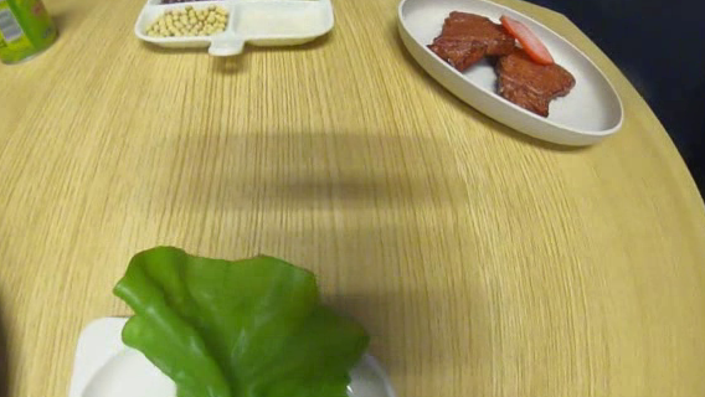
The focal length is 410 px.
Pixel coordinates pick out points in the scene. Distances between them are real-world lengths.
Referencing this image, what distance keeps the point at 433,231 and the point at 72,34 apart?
0.371 meters

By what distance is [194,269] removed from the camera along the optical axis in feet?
0.477

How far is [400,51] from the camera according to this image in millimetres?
305

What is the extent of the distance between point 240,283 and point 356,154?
0.123m

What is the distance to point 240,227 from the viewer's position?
202mm

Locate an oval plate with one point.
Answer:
[592, 109]

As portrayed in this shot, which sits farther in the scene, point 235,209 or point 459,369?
point 235,209

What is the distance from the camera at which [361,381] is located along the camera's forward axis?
0.152m

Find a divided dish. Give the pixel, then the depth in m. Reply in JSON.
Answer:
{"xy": [287, 20], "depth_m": 0.296}

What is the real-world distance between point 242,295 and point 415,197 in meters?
0.122

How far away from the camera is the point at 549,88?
11.41 inches

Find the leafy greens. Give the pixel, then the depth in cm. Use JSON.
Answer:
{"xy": [243, 334], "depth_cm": 13.5}

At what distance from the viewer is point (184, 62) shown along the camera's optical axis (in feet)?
0.890

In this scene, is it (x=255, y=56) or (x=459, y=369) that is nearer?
(x=459, y=369)

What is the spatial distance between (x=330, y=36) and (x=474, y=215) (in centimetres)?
19.2

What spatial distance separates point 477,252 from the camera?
21.7cm

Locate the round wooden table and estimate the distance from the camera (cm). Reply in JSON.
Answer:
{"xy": [300, 171], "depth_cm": 22.6}

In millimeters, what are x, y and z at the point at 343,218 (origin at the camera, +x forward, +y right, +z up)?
(214, -5, -12)

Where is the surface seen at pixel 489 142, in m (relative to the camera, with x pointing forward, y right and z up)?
(0.264, 0.094, 0.046)

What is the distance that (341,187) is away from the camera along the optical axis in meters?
0.224

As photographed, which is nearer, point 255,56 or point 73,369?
point 73,369
